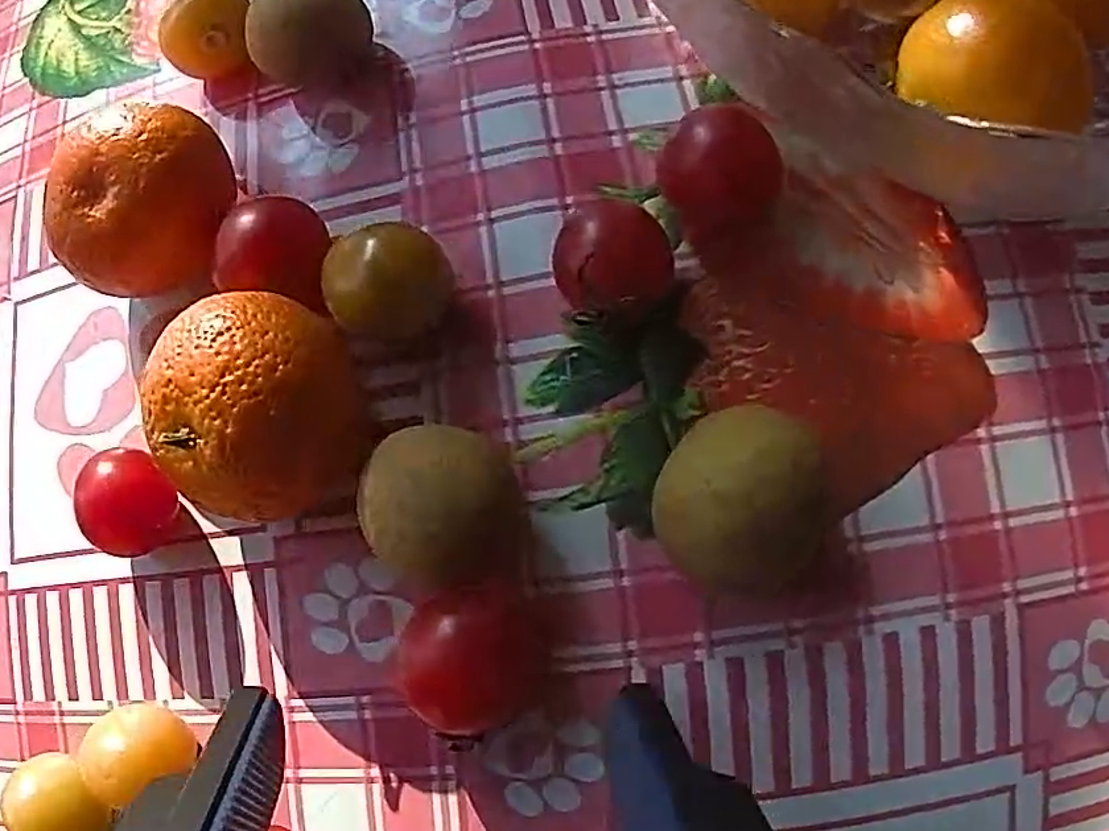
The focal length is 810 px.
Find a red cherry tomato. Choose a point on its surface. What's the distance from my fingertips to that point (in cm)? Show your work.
Where the fingertips would meet: pixel (447, 726), depth ≈ 12.9 cm
Red cherry tomato: pixel (468, 657), depth ≈ 11.5 cm
Ahead = object depth − fingertip depth = 11.5 − 12.9 = -1.4 cm
Right of the fingertips ≈ 0.3 cm
Down from the fingertips ≈ -1.4 cm
Total distance = √(ahead² + right² + down²) = √((-1.4)² + 0.3² + (-1.4)²) = 2.0 cm
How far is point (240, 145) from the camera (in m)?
0.157
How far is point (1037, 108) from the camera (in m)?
0.087
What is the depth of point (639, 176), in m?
0.135
